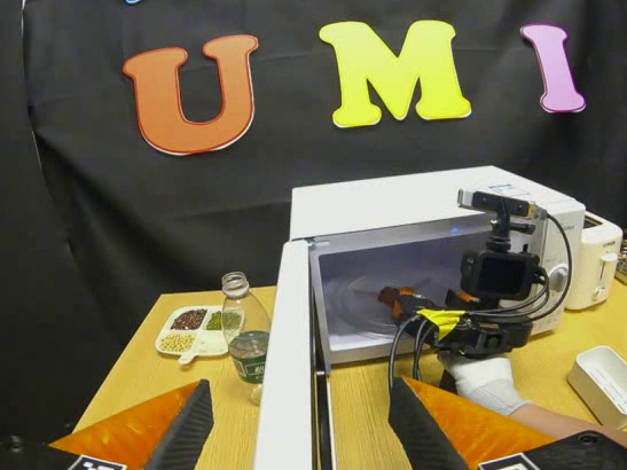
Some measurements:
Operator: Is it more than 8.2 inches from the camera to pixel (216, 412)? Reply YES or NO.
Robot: YES.
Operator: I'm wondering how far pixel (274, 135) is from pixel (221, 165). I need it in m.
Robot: 0.136 metres.
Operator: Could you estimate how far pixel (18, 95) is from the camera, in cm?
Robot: 55.8 centimetres.
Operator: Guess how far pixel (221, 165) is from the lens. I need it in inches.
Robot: 30.0 inches.
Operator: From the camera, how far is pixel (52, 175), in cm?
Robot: 67.4 centimetres.
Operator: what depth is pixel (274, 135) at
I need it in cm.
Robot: 76.5 centimetres.
